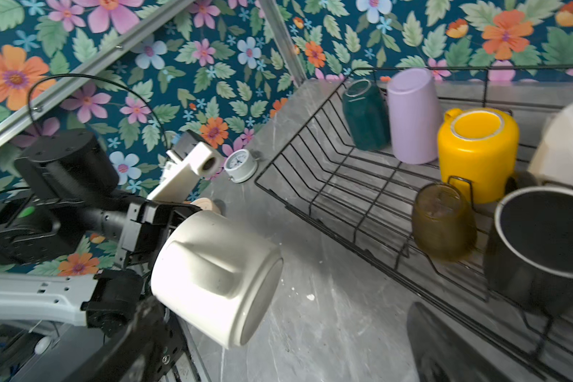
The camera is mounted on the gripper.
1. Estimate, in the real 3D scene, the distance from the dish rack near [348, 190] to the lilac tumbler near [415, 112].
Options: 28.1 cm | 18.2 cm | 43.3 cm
18.2 cm
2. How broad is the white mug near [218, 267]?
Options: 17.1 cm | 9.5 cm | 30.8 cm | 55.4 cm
9.5 cm
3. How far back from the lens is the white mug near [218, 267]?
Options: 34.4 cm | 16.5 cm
16.5 cm
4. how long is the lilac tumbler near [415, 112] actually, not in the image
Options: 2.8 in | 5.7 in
5.7 in
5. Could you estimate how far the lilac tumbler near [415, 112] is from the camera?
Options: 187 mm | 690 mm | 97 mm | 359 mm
359 mm
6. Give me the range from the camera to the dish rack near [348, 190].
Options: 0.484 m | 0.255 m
0.484 m
